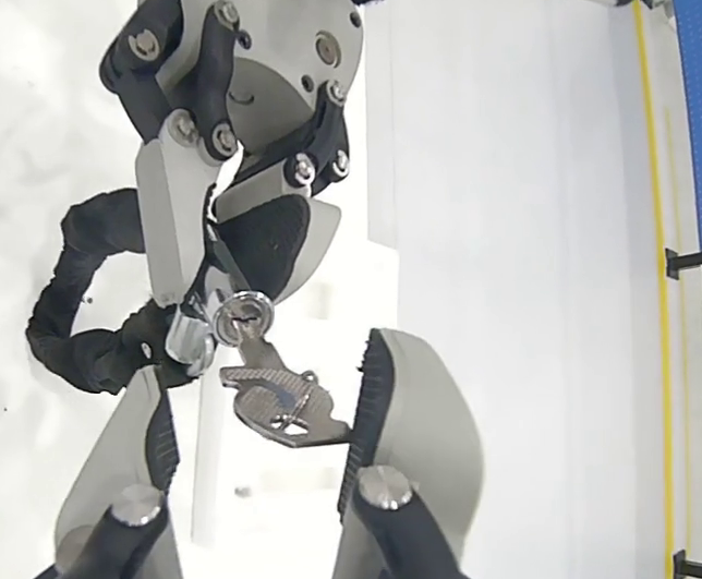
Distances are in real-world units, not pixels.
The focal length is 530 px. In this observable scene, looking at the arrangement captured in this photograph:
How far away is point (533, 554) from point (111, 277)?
1803 millimetres

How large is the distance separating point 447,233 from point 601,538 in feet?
4.59

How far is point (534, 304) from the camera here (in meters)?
1.90

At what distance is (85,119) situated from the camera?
0.43 metres

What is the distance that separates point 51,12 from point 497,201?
5.154 ft

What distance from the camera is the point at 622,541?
215.3 centimetres

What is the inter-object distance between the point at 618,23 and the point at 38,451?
3.06 m

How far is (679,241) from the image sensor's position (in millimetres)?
2703

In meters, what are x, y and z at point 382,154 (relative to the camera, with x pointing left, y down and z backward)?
(-0.073, -0.363, -1.490)

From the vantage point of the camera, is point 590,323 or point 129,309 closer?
point 129,309

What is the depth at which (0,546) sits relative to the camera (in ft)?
1.08

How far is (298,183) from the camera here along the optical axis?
0.585ft

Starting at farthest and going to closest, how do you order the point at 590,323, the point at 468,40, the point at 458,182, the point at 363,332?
the point at 590,323 > the point at 468,40 > the point at 458,182 > the point at 363,332

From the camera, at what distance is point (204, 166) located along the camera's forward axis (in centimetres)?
16.1

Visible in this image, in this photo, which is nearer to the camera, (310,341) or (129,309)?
(129,309)

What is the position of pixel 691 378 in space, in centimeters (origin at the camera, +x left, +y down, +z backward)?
(-163.4, 42.8, -264.1)

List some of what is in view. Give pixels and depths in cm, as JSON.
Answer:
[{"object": "round keyhole", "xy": [242, 322], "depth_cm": 14.7}]

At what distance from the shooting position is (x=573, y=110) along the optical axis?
2.26m
